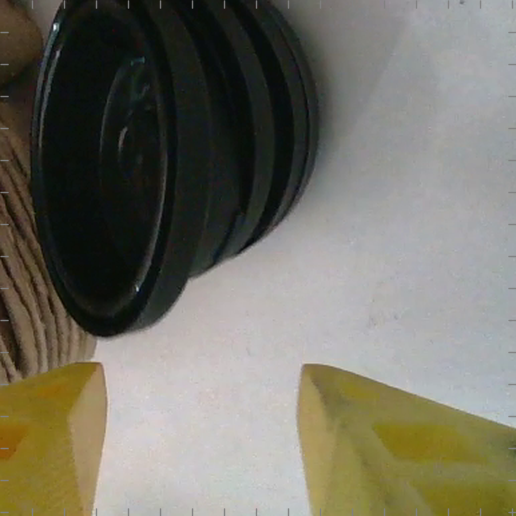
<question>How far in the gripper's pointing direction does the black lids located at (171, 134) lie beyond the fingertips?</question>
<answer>Looking down the gripper's axis, the fingertips are behind the black lids located at (171, 134) by 27 mm.</answer>
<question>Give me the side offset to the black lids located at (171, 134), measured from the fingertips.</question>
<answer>Lining my fingers up with the black lids located at (171, 134) takes a sideways move of 6 mm left.</answer>
